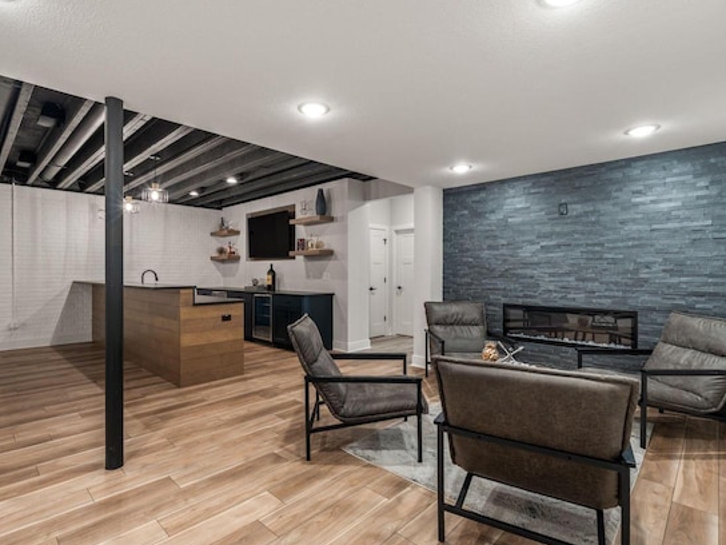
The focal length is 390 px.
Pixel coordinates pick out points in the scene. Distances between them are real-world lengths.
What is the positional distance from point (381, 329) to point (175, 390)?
168 inches

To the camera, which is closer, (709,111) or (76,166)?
(709,111)

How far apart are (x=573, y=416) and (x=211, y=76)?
2491 millimetres

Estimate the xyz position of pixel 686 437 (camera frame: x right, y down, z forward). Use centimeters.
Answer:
(250, 128, 320)

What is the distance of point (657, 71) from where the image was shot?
2.29 meters

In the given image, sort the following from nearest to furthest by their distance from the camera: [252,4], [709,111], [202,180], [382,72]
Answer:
1. [252,4]
2. [382,72]
3. [709,111]
4. [202,180]

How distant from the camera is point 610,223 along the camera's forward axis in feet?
13.6

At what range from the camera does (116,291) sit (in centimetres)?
247

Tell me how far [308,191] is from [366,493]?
5.25 meters

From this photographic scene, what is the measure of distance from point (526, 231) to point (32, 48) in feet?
15.1

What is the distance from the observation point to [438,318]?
186 inches

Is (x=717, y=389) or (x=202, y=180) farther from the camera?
(x=202, y=180)

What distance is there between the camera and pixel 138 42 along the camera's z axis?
1.85 m

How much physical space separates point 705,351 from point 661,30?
8.64 feet

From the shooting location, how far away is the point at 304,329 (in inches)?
113

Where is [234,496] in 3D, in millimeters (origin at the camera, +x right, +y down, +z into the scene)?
(-740, 1275, 2205)

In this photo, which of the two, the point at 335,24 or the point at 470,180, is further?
the point at 470,180

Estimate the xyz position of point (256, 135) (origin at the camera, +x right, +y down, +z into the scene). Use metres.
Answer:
(-0.90, -1.15, 3.24)

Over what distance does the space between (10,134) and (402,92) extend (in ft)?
13.4

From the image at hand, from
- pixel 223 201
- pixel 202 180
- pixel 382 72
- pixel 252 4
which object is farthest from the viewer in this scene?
pixel 223 201

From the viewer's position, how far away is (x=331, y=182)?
250 inches

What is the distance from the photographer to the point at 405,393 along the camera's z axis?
2878 millimetres

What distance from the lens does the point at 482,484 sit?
2.40 meters
